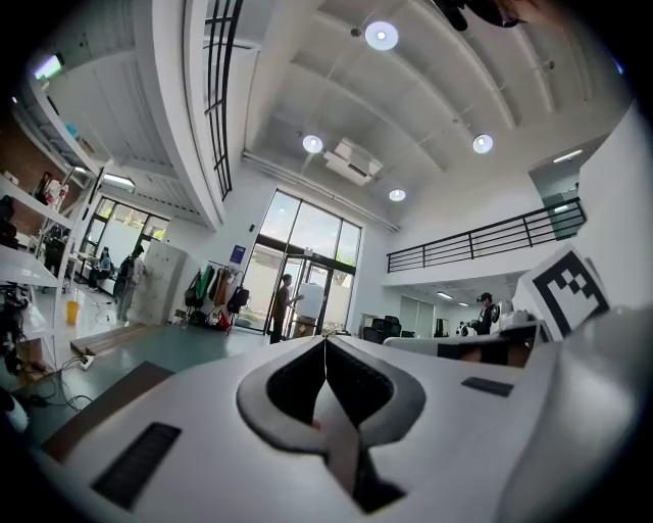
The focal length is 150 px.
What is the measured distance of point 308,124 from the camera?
366.3 centimetres

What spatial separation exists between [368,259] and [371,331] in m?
3.772

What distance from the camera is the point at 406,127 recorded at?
10.804 ft

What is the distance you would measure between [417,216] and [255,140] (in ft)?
19.751

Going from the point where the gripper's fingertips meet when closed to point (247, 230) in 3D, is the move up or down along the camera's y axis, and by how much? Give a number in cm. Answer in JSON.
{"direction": "up", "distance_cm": 88.4}

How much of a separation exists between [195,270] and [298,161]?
4.570 m

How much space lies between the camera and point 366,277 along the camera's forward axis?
5.371 m

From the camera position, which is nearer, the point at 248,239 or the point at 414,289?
the point at 248,239

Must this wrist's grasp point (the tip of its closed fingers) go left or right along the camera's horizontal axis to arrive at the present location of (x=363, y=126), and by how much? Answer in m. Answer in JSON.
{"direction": "right", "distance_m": 1.120}

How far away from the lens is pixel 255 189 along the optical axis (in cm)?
421.4

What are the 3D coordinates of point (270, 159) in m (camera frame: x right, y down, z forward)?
(-1.727, -3.259, 4.324)

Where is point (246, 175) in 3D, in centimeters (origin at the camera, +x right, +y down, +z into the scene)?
(-240.5, -263.9, 411.2)

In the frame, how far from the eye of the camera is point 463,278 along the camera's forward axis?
3162 millimetres

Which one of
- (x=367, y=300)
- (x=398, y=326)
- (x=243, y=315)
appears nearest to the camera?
(x=398, y=326)

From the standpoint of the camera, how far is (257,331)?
12.682 feet

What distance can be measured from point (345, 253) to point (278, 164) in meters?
3.691

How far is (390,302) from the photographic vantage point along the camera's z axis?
568.1cm

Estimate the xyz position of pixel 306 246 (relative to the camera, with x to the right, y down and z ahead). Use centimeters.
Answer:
(-57.6, -45.0, 493.5)

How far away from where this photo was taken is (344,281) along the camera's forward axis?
17.466ft

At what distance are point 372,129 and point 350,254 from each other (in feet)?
13.665

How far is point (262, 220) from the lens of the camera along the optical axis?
419.2 centimetres

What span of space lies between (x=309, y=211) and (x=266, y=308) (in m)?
3.439

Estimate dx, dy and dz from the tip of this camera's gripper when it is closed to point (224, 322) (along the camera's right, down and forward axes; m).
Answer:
(-2.353, 1.405, 3.025)

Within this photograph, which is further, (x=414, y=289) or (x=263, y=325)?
(x=414, y=289)

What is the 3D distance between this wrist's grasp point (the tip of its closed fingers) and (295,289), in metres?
4.580

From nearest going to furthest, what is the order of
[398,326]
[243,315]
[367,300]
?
1. [398,326]
2. [243,315]
3. [367,300]

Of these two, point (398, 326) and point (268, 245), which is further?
point (268, 245)
